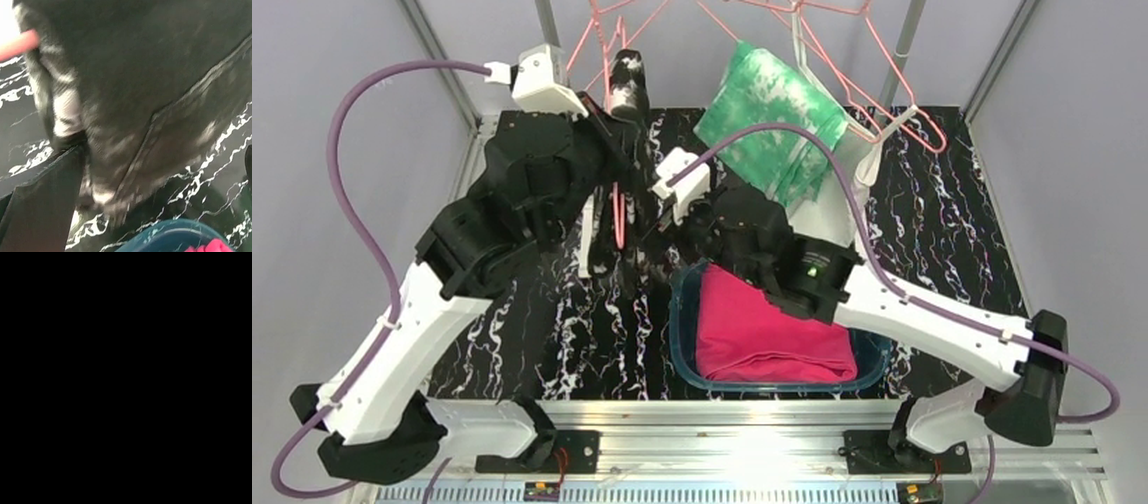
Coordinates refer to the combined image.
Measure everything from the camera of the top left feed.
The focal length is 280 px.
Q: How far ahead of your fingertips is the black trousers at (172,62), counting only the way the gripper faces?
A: 9 millimetres in the pointing direction.
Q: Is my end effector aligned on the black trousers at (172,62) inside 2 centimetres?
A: No
